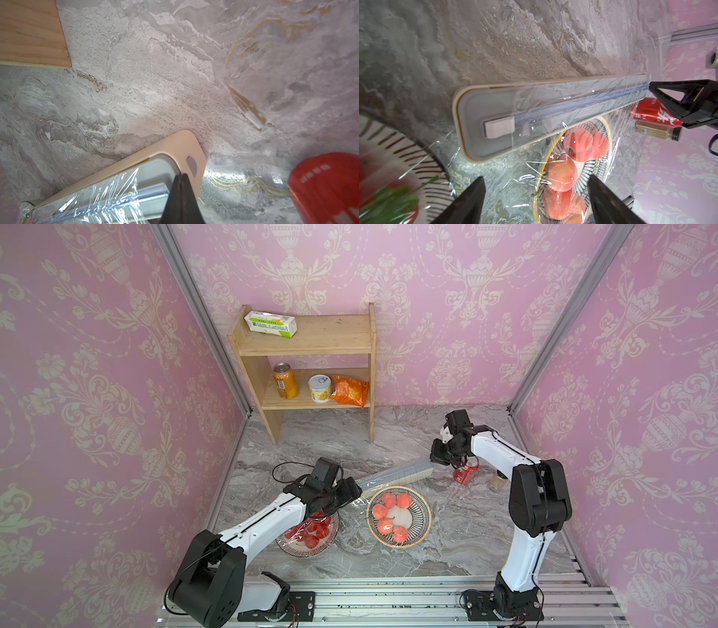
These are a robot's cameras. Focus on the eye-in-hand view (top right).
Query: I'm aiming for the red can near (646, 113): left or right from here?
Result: Right.
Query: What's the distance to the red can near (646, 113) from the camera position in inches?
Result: 13.3 in.
